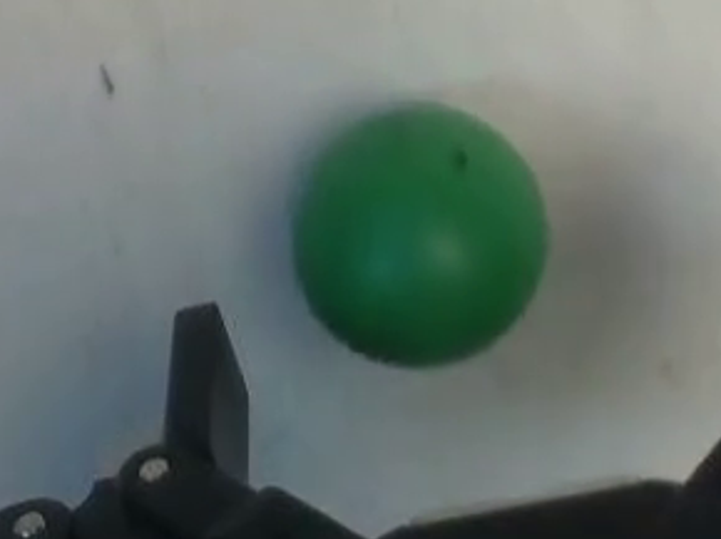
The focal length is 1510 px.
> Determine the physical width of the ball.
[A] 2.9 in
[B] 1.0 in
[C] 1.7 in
C
